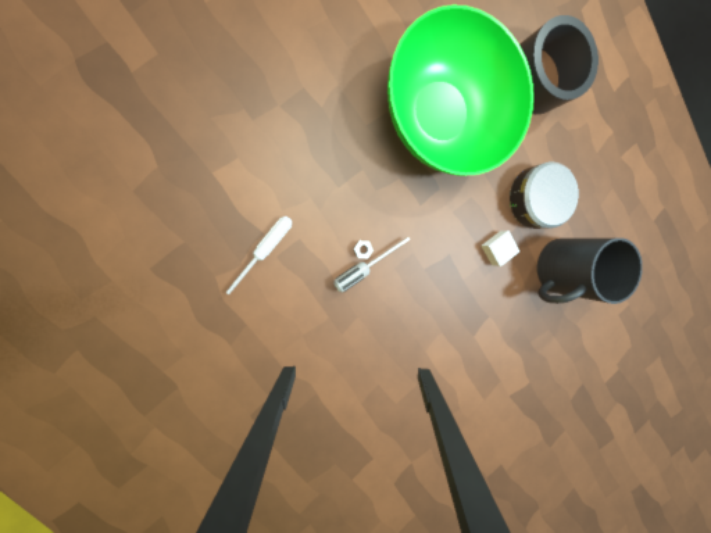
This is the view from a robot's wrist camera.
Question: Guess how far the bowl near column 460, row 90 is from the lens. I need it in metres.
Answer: 0.394

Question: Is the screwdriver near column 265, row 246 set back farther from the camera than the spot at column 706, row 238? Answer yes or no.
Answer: No.

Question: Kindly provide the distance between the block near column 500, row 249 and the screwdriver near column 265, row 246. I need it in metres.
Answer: 0.295

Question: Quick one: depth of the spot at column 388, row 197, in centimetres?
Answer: 38.6

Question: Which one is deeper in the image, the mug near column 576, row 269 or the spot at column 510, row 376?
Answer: spot at column 510, row 376

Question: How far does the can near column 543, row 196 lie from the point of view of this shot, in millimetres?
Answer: 401

